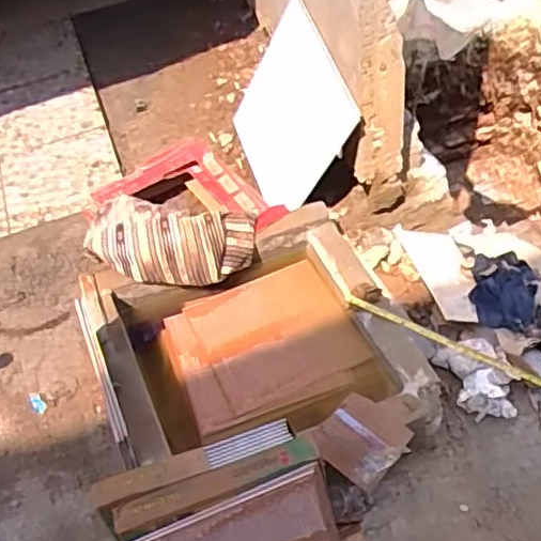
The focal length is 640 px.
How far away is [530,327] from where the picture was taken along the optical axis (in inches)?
69.93

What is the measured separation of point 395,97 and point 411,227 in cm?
54.1

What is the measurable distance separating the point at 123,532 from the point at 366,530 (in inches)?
25.16

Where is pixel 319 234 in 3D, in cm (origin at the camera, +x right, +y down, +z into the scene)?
(14.9, -10.5, 196.9)

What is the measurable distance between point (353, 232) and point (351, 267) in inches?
12.52

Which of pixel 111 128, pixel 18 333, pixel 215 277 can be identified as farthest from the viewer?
pixel 111 128

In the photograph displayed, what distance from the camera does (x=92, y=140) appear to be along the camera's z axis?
8.045 feet

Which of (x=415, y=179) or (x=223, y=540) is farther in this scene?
(x=415, y=179)

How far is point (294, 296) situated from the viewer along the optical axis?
1.836 metres

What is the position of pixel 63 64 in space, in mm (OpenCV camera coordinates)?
(-841, -826, 2699)

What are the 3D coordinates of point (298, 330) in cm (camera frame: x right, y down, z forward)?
(8.0, 17.2, 177.9)

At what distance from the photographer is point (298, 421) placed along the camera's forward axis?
160.7 centimetres

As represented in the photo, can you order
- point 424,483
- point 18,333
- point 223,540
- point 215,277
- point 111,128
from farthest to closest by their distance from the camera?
point 111,128 > point 18,333 > point 215,277 > point 424,483 > point 223,540

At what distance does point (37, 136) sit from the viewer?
250.8 centimetres

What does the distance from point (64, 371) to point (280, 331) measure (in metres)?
0.696

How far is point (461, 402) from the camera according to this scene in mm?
1710

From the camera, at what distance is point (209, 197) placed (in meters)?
2.201

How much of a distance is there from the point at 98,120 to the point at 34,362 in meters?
1.023

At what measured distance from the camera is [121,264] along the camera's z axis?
1835 millimetres

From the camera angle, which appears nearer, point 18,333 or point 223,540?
point 223,540

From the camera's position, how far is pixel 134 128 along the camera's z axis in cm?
249.9

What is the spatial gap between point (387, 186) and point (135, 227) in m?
0.816
